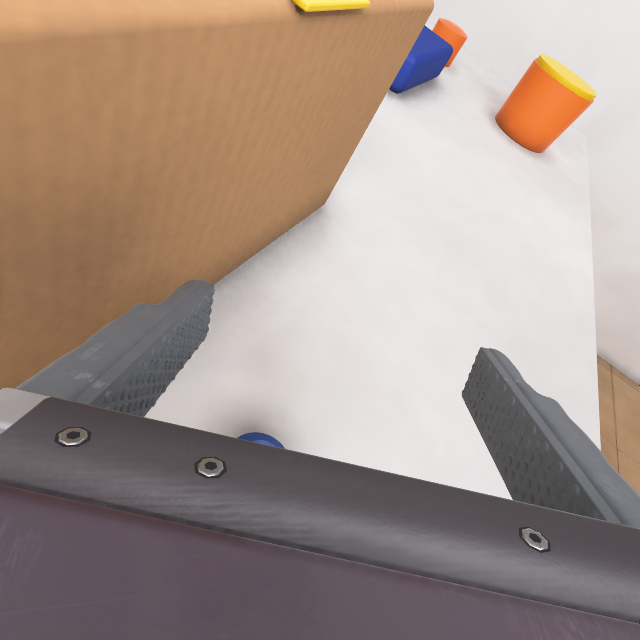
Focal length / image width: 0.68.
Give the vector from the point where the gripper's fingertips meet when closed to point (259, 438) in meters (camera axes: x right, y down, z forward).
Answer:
(-0.040, 0.051, 0.040)

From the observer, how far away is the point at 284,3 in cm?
16.2

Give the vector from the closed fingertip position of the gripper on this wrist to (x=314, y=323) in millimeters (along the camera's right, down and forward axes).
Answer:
(-13, -6, 141)

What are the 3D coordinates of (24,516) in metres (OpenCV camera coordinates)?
(-0.034, 0.023, 0.051)

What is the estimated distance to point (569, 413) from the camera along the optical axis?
1.293 feet

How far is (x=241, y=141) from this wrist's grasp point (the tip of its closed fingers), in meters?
0.099

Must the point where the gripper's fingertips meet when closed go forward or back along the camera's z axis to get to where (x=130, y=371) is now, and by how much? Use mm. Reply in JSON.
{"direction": "back", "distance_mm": 76}

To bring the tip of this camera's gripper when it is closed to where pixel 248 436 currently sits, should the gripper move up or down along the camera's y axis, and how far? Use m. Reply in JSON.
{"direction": "down", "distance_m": 0.050}

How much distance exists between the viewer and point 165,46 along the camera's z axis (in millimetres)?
123

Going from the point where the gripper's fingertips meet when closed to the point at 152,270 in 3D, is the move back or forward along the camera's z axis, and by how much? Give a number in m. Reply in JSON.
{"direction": "forward", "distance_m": 0.024}

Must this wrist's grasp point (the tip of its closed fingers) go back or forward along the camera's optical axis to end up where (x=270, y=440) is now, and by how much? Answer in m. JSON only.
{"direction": "forward", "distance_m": 0.043}

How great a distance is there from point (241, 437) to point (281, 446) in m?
0.022

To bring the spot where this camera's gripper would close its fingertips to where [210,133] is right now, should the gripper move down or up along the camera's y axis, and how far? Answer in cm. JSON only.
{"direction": "up", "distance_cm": 8.1}

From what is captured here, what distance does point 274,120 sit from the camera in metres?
0.211

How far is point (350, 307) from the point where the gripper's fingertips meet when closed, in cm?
17.0

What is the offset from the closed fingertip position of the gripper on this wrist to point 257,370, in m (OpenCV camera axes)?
(-0.049, 0.023, 0.095)

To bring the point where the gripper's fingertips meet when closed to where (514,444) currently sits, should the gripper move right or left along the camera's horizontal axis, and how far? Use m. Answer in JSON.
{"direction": "right", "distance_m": 0.052}

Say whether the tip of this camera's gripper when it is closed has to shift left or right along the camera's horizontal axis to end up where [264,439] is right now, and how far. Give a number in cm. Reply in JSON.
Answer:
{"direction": "left", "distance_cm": 3.7}
